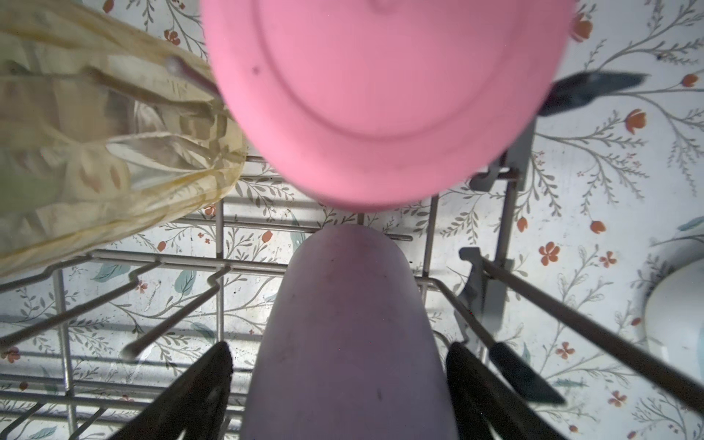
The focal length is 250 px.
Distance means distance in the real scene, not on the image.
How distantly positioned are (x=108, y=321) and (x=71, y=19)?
23.0 cm

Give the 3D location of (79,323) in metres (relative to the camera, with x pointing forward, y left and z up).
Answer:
(0.206, 0.217, -0.086)

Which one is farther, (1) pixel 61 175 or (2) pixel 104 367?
(2) pixel 104 367

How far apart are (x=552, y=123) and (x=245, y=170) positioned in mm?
228

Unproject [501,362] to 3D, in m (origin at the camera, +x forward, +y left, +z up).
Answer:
(0.086, -0.057, -0.048)

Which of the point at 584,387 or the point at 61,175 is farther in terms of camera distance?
the point at 584,387

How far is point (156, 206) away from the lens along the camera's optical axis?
0.093 metres

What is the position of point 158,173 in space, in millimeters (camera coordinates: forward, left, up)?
(86, 63, 13)

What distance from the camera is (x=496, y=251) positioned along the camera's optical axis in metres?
0.110

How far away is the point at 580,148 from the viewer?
0.593 feet

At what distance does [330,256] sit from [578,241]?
205 millimetres

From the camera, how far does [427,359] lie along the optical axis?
79 millimetres

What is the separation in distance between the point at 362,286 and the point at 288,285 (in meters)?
0.033

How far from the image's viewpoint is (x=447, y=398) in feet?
0.251

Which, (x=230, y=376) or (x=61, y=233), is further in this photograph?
(x=230, y=376)

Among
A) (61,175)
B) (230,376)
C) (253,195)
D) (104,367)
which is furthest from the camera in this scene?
(104,367)

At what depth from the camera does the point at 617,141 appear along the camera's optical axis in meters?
0.180

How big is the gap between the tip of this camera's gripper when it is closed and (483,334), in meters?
0.059

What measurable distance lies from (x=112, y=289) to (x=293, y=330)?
21.0cm

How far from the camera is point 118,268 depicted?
0.199 meters

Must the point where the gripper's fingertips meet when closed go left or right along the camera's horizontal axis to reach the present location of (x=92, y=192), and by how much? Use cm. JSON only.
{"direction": "left", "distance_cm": 6.5}

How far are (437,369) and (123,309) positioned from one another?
24.4 cm

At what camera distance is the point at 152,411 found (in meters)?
0.062

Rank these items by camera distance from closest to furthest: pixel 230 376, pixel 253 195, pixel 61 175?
1. pixel 61 175
2. pixel 230 376
3. pixel 253 195

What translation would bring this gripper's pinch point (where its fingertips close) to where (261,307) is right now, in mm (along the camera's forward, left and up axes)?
(107, 62, -21)

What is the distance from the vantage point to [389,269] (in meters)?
0.107

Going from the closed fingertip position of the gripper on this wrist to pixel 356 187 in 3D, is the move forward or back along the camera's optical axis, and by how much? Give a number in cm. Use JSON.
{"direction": "back", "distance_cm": 5.3}
